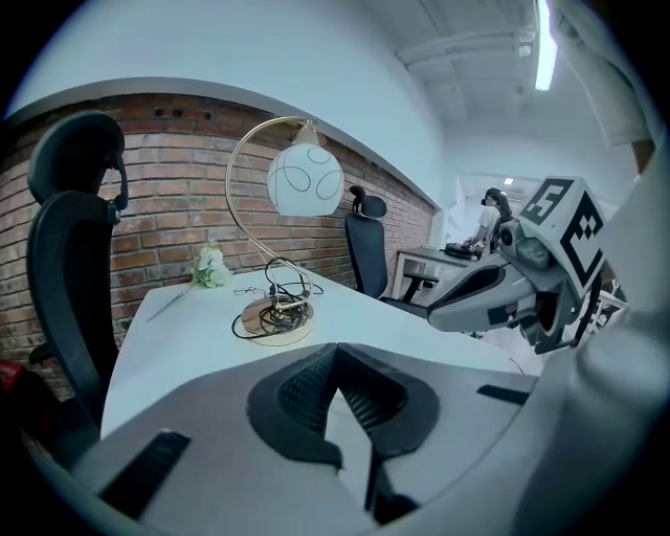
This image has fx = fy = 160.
1. What is the Euclidean distance between the surface at (x=352, y=147) and the surface at (x=459, y=209)? In cm, please.
350 centimetres
2. Depth of the surface at (x=397, y=295) from the viewer? In cm, please.
183 centimetres
3. Determine whether the surface at (x=405, y=222) or the surface at (x=465, y=225) is closer to the camera.
The surface at (x=405, y=222)
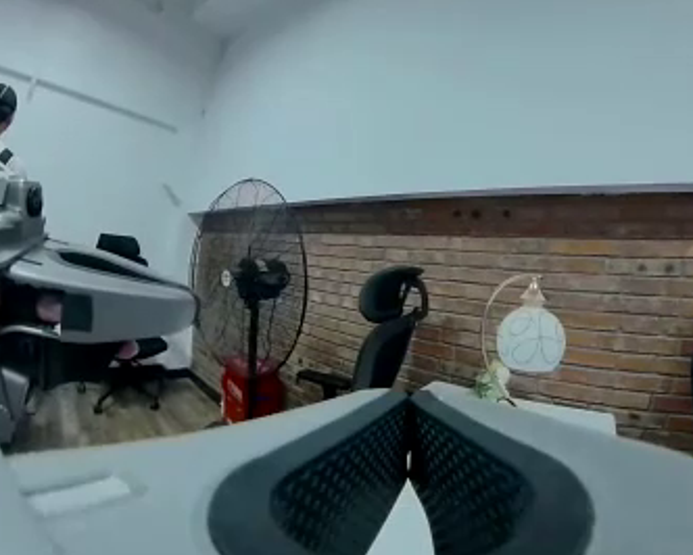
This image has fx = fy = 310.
4. What is the Euclidean distance between the surface at (x=422, y=384) and the surface at (x=247, y=88)? In cm, please.
225 centimetres
5. Depth of the surface at (x=677, y=351) from the viewer? In cm, please.
61 centimetres
6. Determine whether the surface at (x=437, y=13) or the surface at (x=593, y=382) is closer to the camera.
The surface at (x=593, y=382)
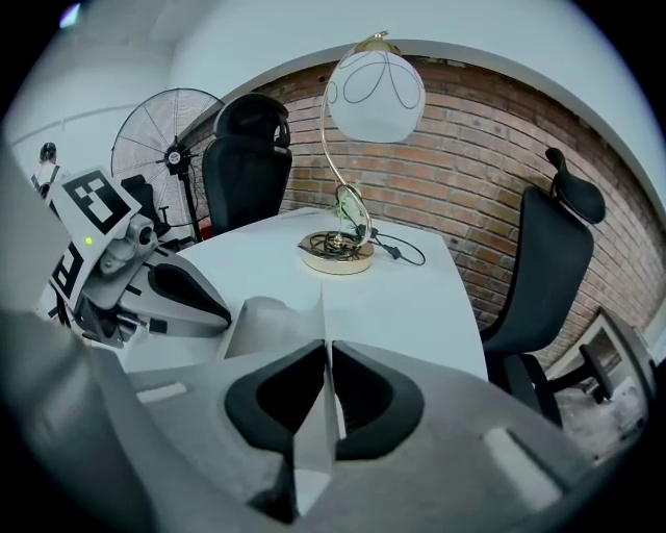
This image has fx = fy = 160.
7. What is the Euclidean distance between the surface at (x=401, y=237) and the surface at (x=447, y=204)? In cm, please.
28 centimetres
8. Depth of the surface at (x=395, y=293) from the viewer? In cm, please.
24 centimetres
9. Determine whether the surface at (x=459, y=363) or the surface at (x=401, y=237) is closer to the camera.
The surface at (x=459, y=363)
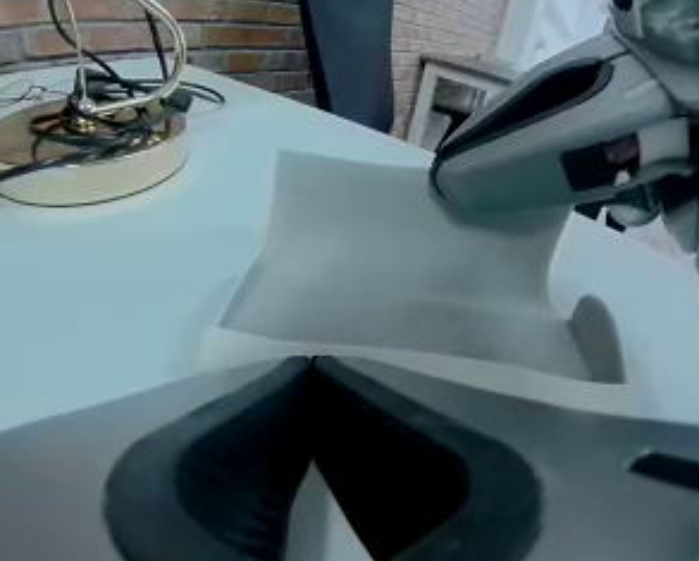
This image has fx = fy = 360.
10. What is the Euclidean distance between the surface at (x=557, y=111) and the surface at (x=602, y=292)? In cm, please.
14 centimetres
11. Depth of the surface at (x=13, y=213) from the viewer? In cm, please.
15 centimetres
12. Determine whether the surface at (x=72, y=175) or the surface at (x=163, y=115) is closer to the camera.
The surface at (x=72, y=175)
